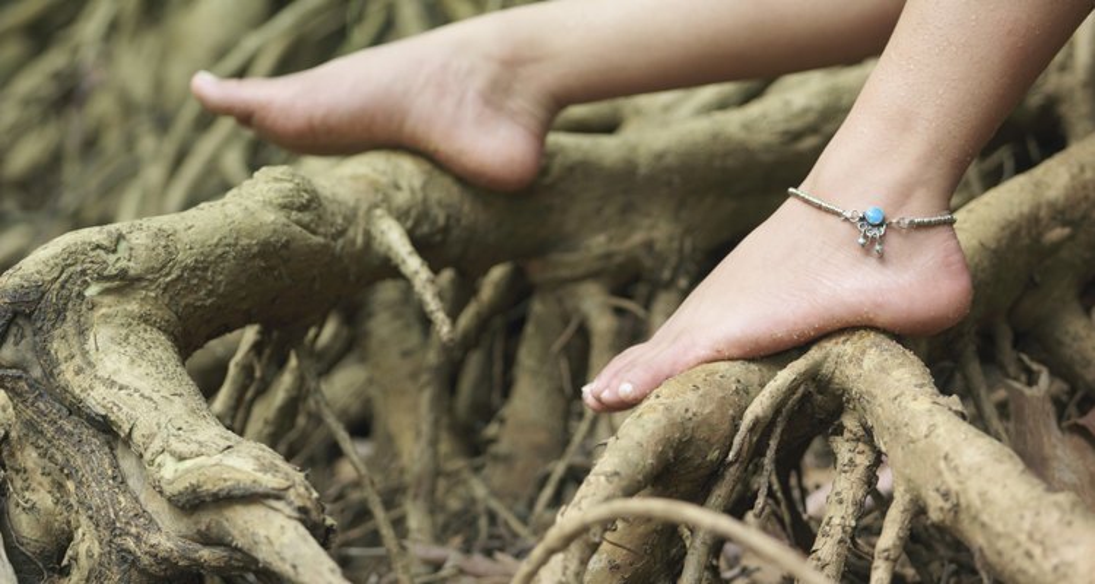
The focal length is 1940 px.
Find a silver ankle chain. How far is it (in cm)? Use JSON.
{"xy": [872, 219], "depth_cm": 106.5}
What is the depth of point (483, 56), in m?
1.290
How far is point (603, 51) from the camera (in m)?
1.256
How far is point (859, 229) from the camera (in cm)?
107.1
